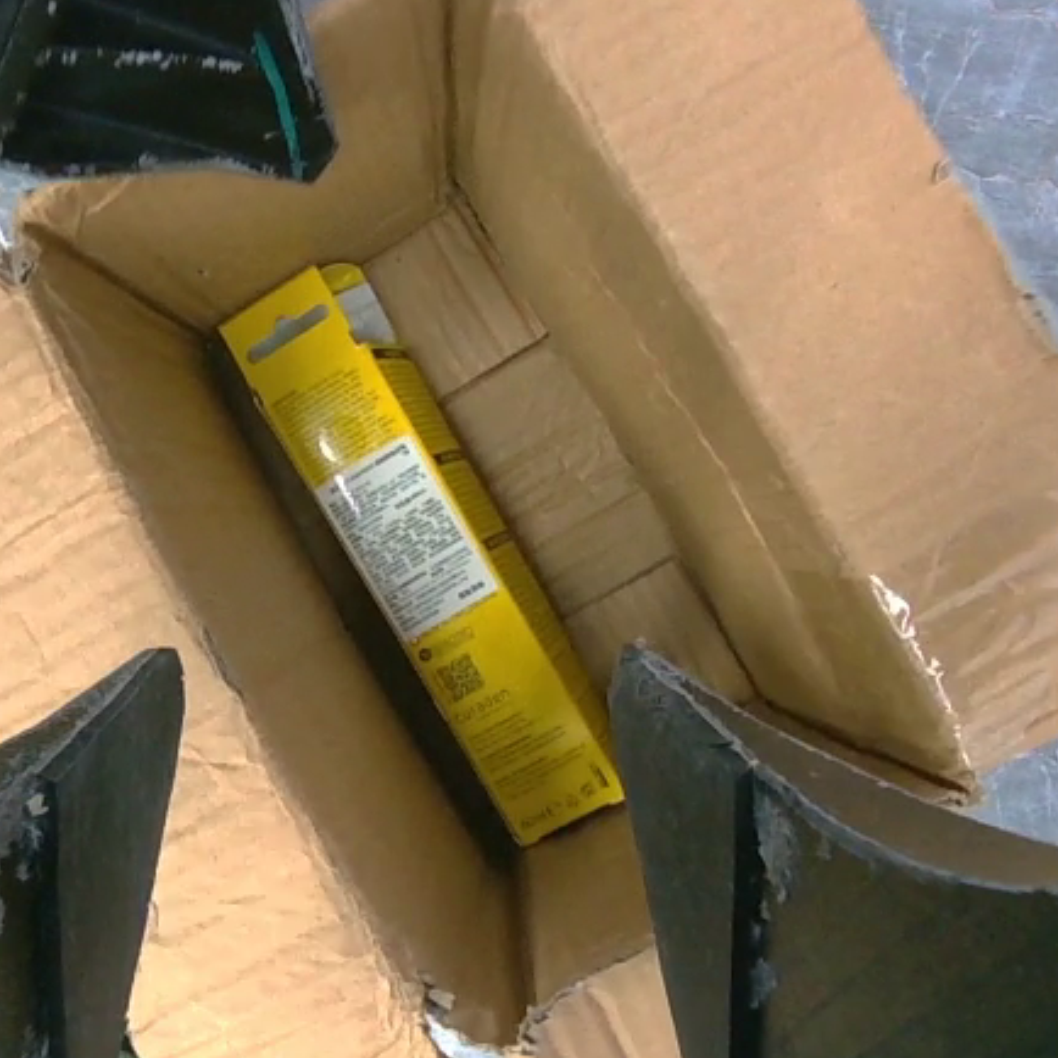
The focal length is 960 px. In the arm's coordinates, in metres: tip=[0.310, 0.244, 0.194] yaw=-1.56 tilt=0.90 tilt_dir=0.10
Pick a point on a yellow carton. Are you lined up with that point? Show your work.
Yellow carton: pixel (413, 554)
Where the gripper would land if lowered vertically: (451, 618)
Error right in the image ≈ -0.012 m
Error up in the image ≈ 0.019 m
Image right, in the arm's axes = (cos(yaw), sin(yaw)) = (cos(-1.56), sin(-1.56)) = (0.011, -1.000)
Image up, in the arm's axes = (-sin(yaw), cos(yaw)) = (1.000, 0.011)
Move = error right · image right + error up · image up = -0.012 · (0.011, -1.000) + 0.019 · (1.000, 0.011) = (0.019, 0.012) m
Target = tip + move = (0.310, 0.244) + (0.019, 0.012) = (0.329, 0.256) m
Length of the move = √(0.019² + 0.012²) = 0.022 m
Lined up (within 0.02 m)? 0.022 ≥ 0.02, so no
